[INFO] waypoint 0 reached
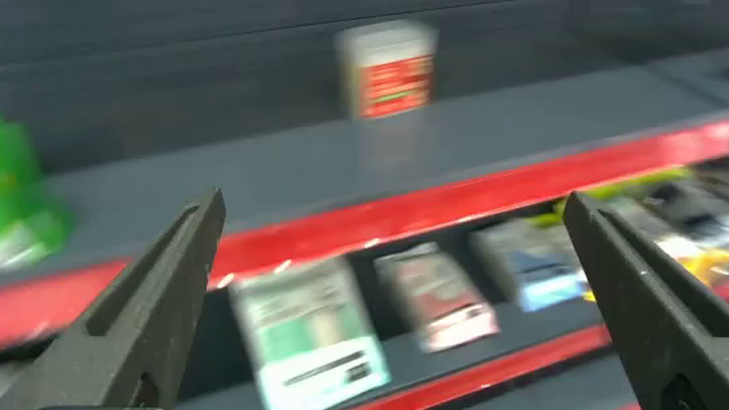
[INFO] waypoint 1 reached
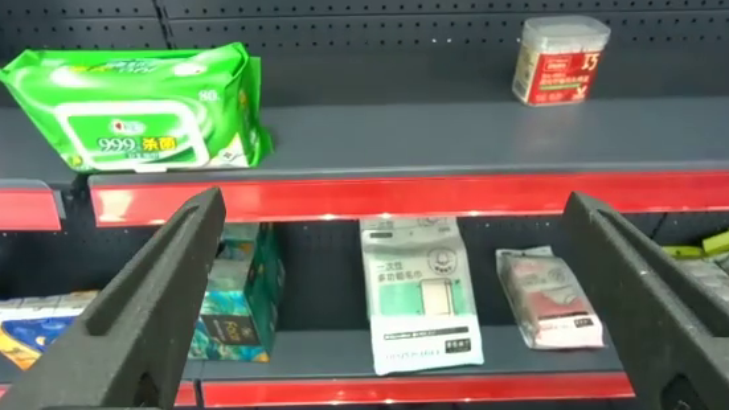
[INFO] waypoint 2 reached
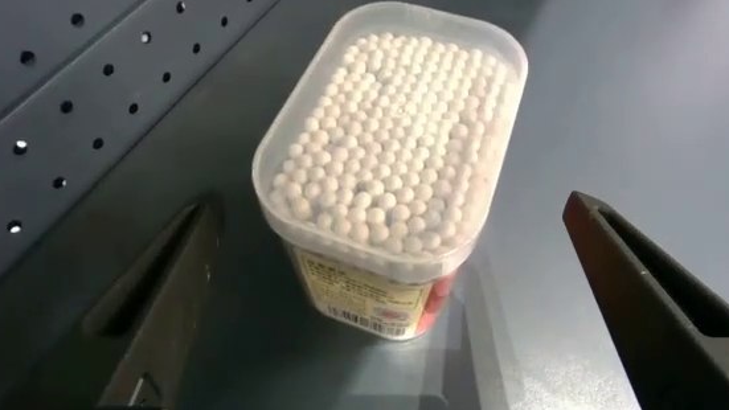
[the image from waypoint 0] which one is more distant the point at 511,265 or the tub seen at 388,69 The point at 511,265.
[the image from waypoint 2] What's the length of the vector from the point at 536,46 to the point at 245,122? 16.5 cm
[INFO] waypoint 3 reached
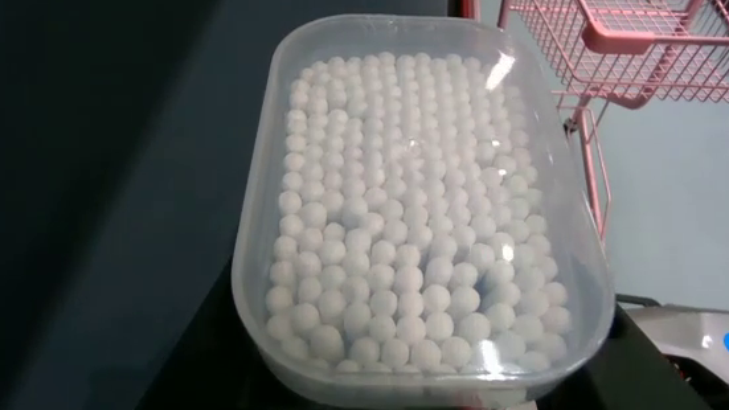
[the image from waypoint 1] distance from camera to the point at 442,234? I'd say 73.6 cm.
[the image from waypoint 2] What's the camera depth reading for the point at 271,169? The depth is 11.4 cm.
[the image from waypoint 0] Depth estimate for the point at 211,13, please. About 55.5 cm from the camera.
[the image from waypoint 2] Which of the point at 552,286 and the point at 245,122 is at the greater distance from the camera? The point at 245,122 is further away.
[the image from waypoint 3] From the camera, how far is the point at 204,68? I'd estimate 21.4 cm.
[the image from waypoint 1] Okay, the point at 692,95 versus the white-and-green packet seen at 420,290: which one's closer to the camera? Looks like the point at 692,95.
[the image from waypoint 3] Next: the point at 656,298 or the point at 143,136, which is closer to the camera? The point at 143,136, it seems.
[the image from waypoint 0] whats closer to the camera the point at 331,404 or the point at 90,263 The point at 90,263 sits closer.
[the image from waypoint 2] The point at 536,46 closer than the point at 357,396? no
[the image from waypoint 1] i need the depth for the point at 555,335 The point at 555,335 sits about 69.6 cm away.
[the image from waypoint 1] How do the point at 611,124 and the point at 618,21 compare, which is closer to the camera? The point at 611,124 sits closer.
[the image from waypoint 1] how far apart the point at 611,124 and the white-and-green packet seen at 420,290 Around 37.9 cm, point to point.
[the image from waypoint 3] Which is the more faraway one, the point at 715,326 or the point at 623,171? The point at 623,171 lies farther out.
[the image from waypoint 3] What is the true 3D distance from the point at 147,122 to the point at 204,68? Around 4.1 cm, point to point.
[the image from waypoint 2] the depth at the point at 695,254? Maybe 19.1 cm.
